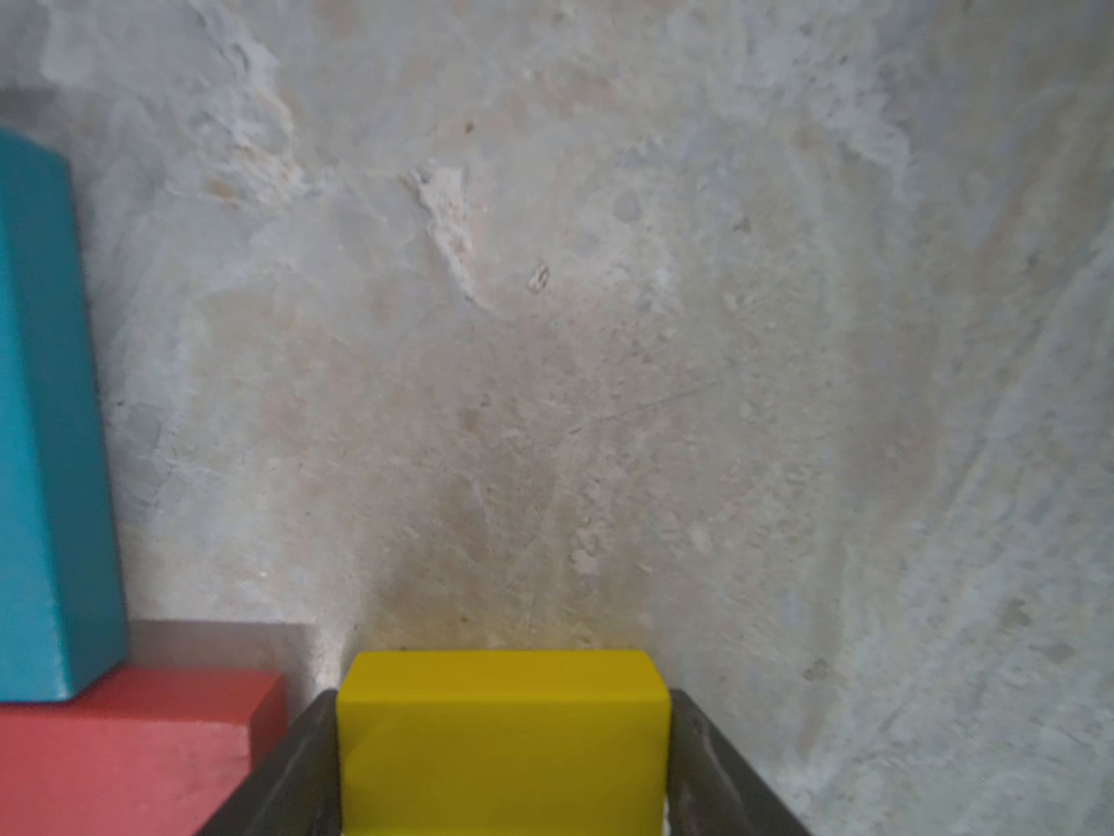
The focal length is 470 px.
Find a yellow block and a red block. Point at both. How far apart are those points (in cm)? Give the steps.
Yellow block: pixel (489, 741), depth ≈ 8.1 cm
Red block: pixel (131, 759), depth ≈ 8.6 cm
Difference in the image plane ≈ 6.6 cm
Depth difference = 8.6 - 8.1 = 0.5 cm
Straight-line distance = √(difference in the image plane² + depth difference²) = √(6.6² + 0.5²) = 6.6 cm
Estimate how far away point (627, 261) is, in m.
0.088
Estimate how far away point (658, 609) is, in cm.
9.8
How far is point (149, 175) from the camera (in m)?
0.086
